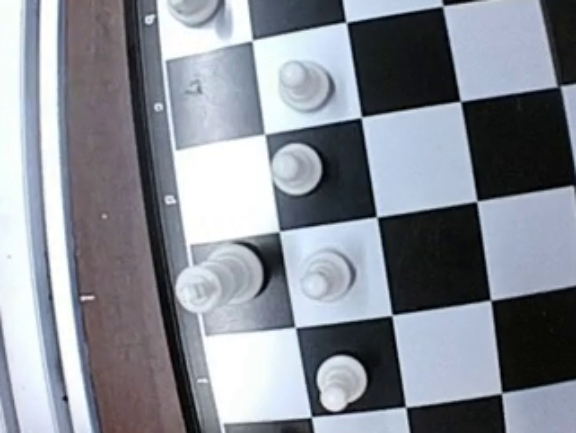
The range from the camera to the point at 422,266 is 0.19 m.
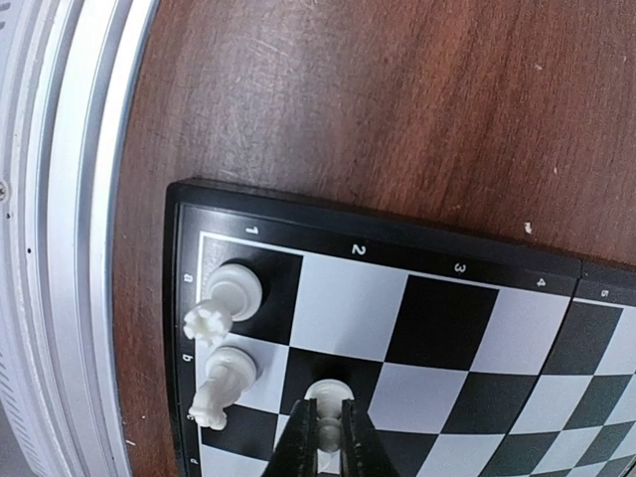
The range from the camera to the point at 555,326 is 0.10 m.
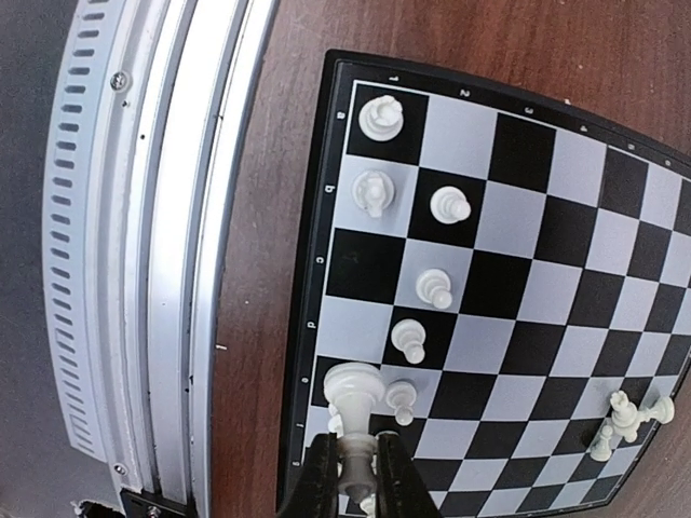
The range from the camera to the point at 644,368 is 0.18 m.
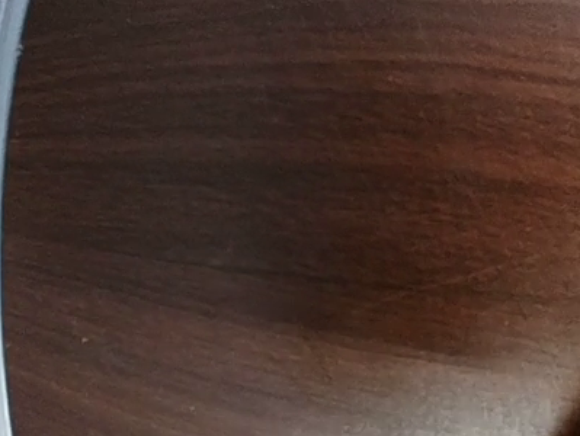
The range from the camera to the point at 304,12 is 0.13 m.
